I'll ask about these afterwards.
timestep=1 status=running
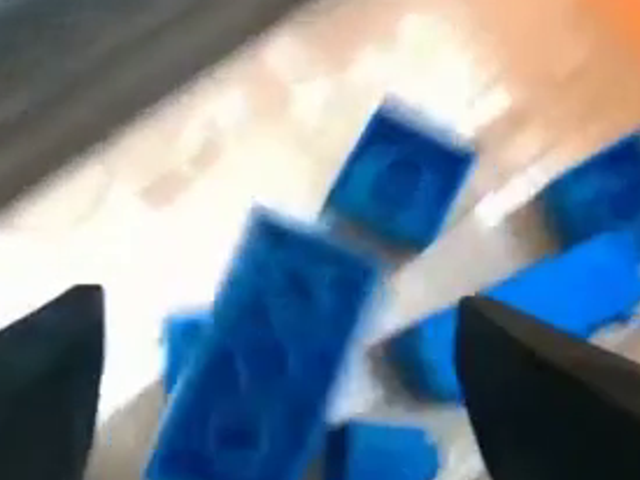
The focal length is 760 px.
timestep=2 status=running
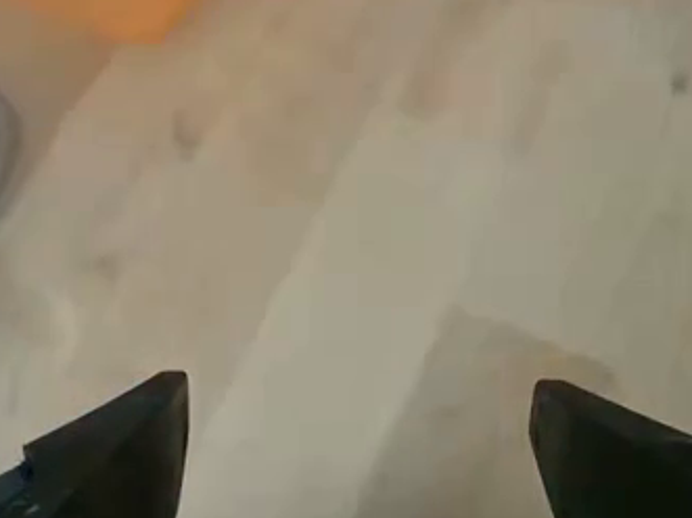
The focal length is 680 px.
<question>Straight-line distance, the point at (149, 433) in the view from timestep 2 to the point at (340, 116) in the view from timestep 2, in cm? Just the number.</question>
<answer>15.1</answer>
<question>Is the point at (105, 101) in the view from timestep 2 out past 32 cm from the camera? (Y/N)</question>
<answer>N.</answer>
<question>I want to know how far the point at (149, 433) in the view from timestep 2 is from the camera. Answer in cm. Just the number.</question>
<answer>8.4</answer>
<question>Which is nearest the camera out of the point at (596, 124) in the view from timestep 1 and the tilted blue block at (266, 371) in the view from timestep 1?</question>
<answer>tilted blue block at (266, 371) in the view from timestep 1</answer>
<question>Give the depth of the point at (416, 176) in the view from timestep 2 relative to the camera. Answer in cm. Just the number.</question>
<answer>20.7</answer>
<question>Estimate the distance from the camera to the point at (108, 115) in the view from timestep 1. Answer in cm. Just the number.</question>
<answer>21.9</answer>
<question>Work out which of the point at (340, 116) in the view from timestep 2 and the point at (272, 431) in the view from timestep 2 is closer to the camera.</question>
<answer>point at (272, 431) in the view from timestep 2</answer>
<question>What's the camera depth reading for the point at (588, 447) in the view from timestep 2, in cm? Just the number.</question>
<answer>9.1</answer>
